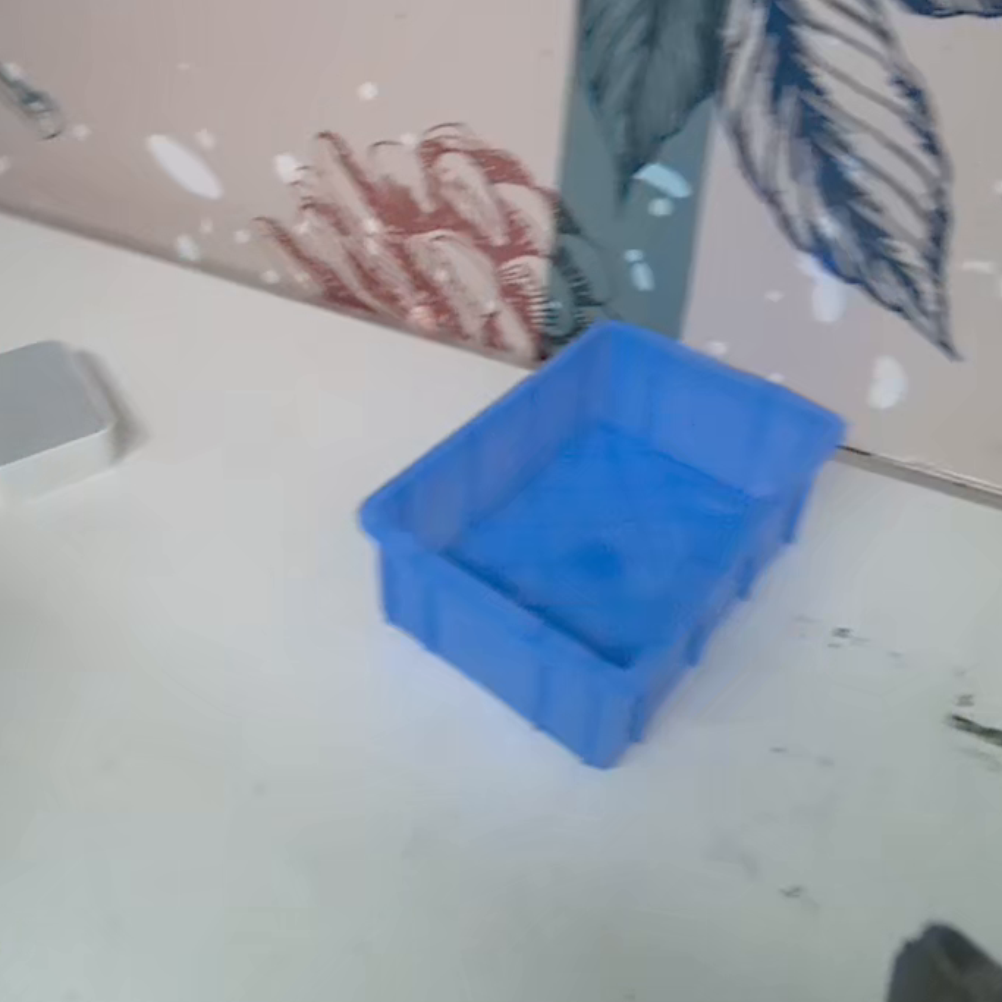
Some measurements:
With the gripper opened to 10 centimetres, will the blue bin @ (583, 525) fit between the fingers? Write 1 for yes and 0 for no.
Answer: 0
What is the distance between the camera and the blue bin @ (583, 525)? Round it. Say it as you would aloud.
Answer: forty-eight centimetres
